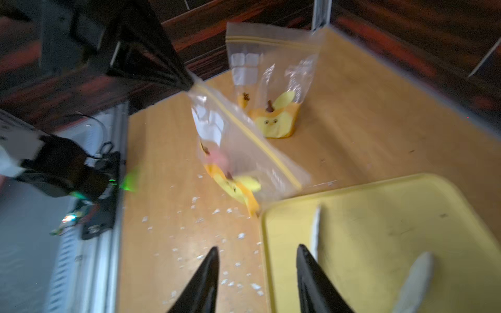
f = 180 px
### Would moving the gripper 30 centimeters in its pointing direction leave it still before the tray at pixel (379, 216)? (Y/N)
N

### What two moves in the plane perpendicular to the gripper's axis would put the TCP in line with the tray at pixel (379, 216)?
19.6 centimeters to the right, then 11.6 centimeters down

